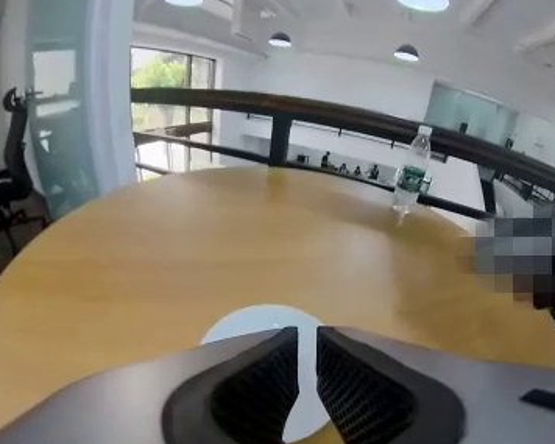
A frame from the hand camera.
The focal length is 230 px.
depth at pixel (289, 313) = 11 inches
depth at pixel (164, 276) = 13 inches
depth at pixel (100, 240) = 15 inches
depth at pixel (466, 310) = 12 inches
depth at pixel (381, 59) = 182 inches
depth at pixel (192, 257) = 15 inches
